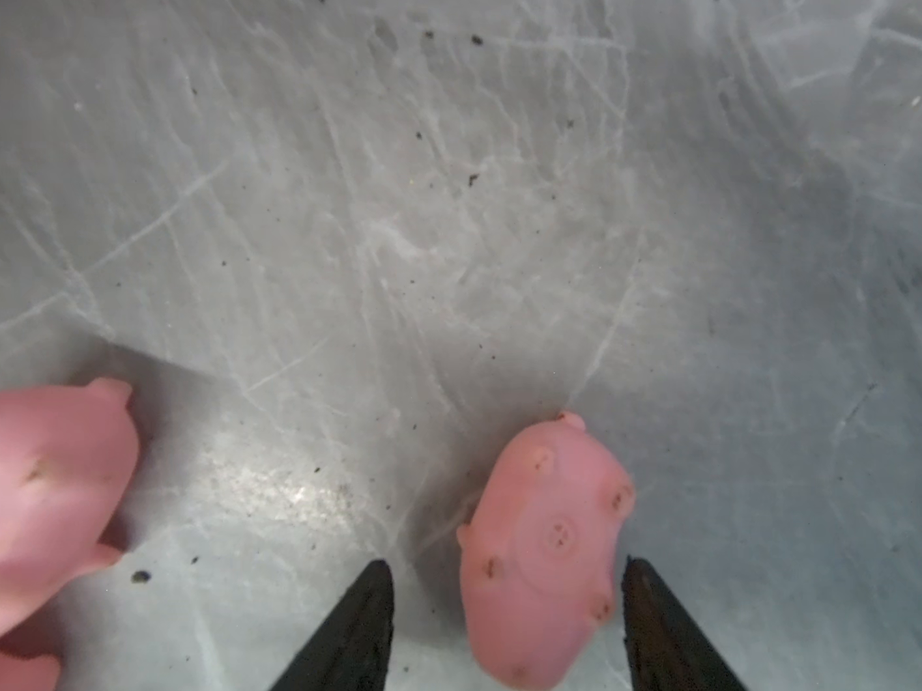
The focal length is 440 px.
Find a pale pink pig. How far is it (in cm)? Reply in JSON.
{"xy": [537, 538], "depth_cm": 8.2}
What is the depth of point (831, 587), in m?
0.12
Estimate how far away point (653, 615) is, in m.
0.08
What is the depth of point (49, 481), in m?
0.08
